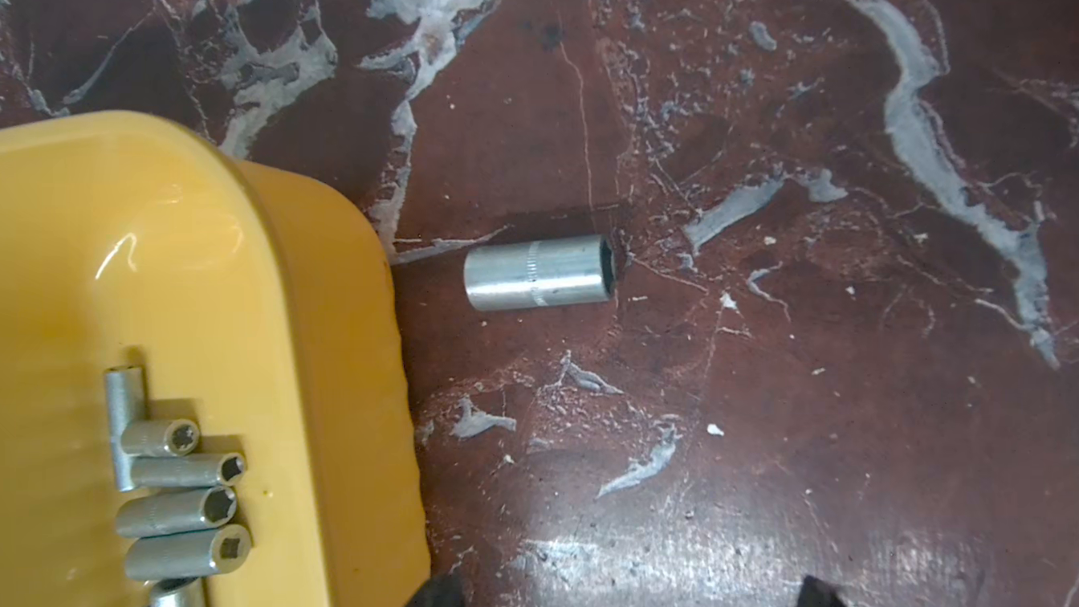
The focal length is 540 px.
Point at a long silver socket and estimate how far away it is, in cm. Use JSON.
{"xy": [185, 554], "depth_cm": 21.3}
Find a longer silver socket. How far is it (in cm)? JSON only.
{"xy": [539, 273], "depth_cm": 16.9}
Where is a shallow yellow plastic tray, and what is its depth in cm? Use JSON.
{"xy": [73, 246], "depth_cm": 22.0}
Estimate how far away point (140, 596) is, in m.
0.234
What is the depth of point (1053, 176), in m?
0.153
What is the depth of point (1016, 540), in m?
0.165
